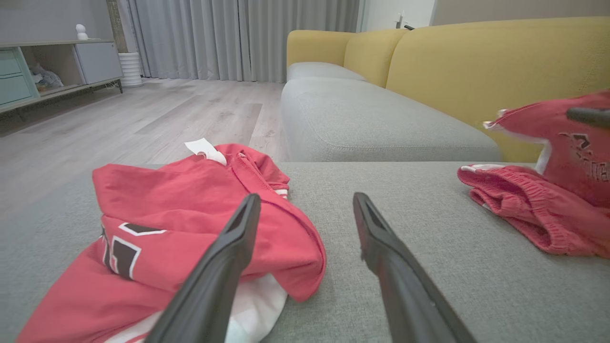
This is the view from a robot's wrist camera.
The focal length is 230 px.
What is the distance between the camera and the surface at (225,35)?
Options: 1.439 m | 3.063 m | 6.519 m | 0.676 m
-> 3.063 m
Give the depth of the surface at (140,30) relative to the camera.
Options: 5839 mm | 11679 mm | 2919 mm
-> 2919 mm
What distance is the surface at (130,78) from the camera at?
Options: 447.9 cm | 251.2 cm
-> 251.2 cm
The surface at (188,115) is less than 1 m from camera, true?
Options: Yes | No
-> No
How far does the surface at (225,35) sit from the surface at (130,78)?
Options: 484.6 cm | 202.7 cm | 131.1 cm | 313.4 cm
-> 131.1 cm
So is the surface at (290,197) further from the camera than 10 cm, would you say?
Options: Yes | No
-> Yes
